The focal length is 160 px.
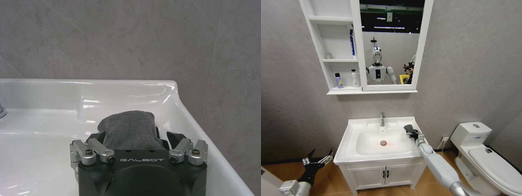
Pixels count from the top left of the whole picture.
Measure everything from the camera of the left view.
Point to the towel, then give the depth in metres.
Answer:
(128, 128), 0.216 metres

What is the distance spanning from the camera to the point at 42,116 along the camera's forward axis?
351 millimetres

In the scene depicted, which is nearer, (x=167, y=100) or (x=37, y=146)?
(x=37, y=146)

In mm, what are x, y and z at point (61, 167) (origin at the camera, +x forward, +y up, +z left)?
(264, -114, 111)

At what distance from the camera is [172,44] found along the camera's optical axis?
35.4 centimetres

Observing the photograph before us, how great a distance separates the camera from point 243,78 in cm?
37.9

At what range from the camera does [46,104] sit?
1.215ft

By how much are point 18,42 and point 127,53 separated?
0.244 metres

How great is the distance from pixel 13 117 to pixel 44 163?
0.471ft

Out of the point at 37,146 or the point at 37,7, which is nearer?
the point at 37,146

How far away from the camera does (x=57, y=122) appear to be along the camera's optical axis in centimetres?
33.1

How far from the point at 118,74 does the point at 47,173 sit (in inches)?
9.48

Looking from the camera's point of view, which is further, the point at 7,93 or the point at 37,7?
the point at 7,93

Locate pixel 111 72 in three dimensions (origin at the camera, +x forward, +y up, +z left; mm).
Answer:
(375, 63, 39)

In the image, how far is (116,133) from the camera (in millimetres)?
207

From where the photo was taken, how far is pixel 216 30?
34.3cm

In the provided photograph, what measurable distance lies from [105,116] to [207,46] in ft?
0.899

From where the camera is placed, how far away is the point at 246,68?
37.0 cm
